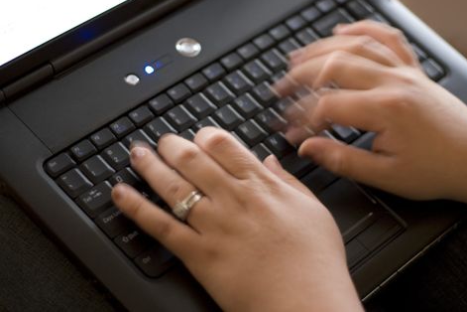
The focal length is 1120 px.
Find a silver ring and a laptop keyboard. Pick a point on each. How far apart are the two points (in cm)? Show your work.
Silver ring: at (186, 205), depth ≈ 71.4 cm
Laptop keyboard: at (211, 106), depth ≈ 77.2 cm
Gap in the image plane ≈ 6.5 cm
Depth gap = 77.2 − 71.4 = 5.8 cm
Total distance = √(gap in the image plane² + depth gap²) = √(6.5² + 5.8²) = 8.7 cm
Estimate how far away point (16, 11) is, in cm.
72.4
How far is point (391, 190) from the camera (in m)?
0.76
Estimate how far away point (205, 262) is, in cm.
70.1
